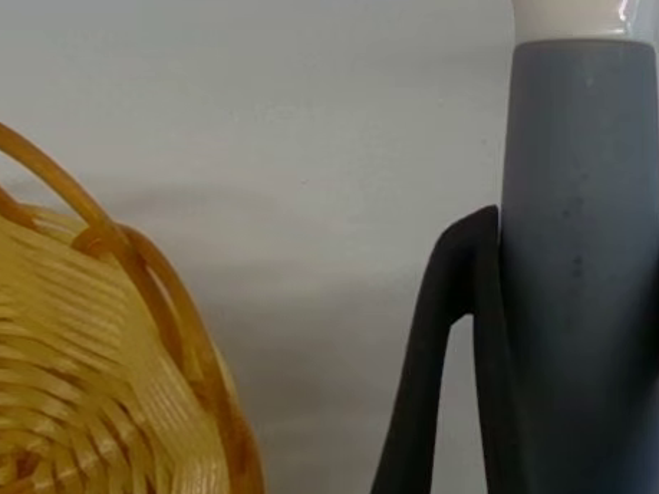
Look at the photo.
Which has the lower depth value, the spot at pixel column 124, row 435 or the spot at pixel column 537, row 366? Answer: Going with the spot at pixel column 537, row 366.
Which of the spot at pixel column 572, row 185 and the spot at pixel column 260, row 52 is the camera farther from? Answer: It's the spot at pixel column 260, row 52.
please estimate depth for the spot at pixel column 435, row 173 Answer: Roughly 16.7 cm from the viewpoint.
